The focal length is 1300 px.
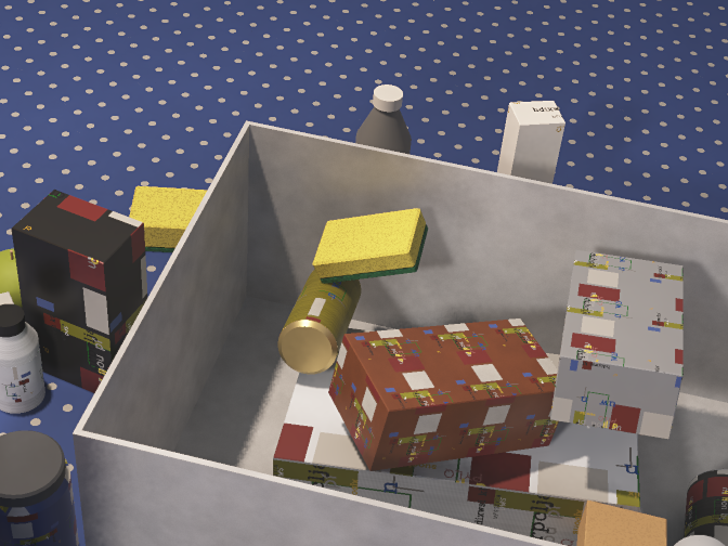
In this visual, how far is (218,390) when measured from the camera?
125.2cm

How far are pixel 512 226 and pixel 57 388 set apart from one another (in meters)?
0.457

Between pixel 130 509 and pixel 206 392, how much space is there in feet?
0.967

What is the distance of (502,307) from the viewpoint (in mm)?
1278

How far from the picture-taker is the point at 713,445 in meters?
1.244

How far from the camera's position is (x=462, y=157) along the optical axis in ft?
5.134

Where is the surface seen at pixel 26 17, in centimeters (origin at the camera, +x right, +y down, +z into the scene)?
(-44.4, -33.6, 172.4)

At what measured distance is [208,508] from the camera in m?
0.937

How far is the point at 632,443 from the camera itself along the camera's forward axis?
1113mm

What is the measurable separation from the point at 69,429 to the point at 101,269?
175mm

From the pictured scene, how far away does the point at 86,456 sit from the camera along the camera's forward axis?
0.932 m

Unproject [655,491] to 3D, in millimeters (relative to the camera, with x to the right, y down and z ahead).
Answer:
(269, 201, 1197)

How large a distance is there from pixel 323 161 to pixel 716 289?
15.10 inches

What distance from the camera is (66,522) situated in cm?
104.5

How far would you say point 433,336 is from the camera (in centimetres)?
108.4

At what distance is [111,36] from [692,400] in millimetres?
892

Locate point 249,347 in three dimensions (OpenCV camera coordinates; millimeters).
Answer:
(-114, 74, 1298)
